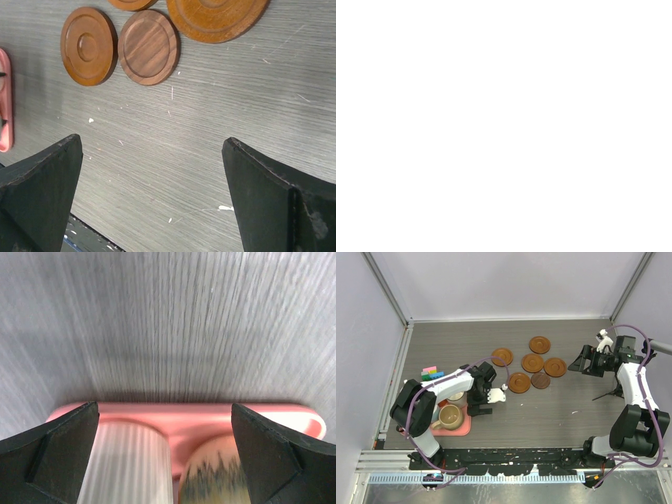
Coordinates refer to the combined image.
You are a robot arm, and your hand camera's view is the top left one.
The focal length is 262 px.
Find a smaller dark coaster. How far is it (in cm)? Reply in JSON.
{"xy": [148, 46], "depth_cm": 31.4}
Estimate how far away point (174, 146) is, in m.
0.32
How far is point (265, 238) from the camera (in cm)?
9.2
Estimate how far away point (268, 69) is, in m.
0.25
